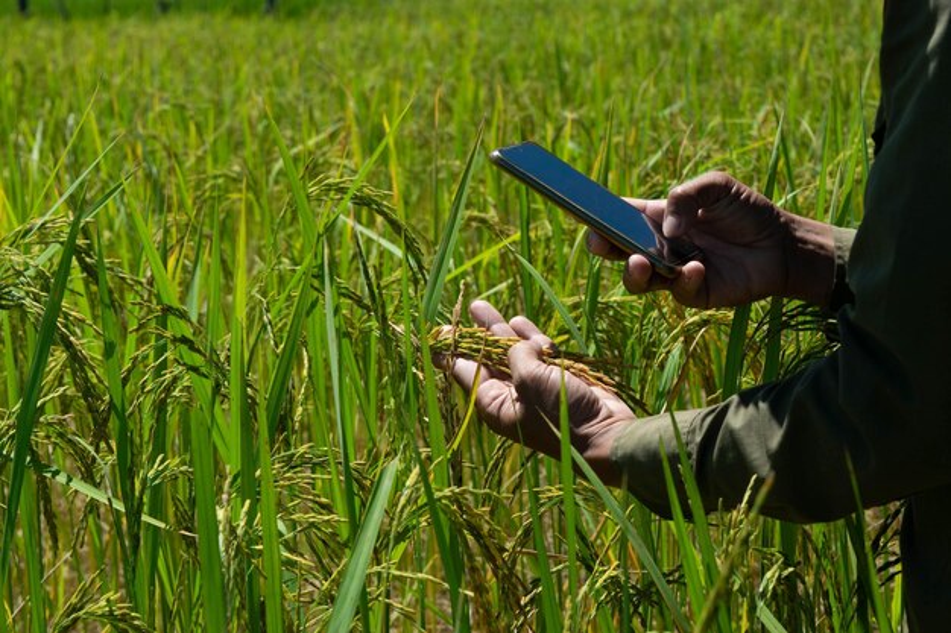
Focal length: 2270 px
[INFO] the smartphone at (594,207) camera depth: 154.8 cm.
